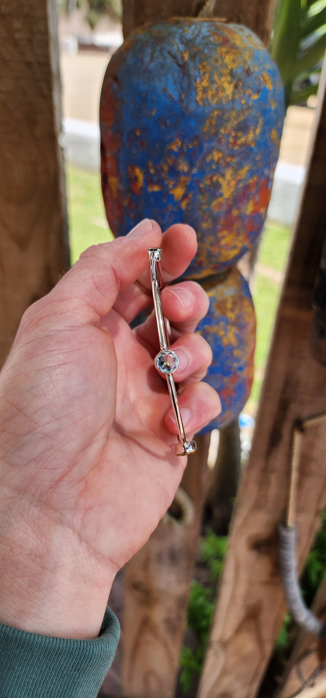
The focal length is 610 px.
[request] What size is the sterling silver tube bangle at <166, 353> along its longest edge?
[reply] 6.5 cm
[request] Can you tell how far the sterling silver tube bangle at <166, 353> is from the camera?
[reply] 19.0 cm
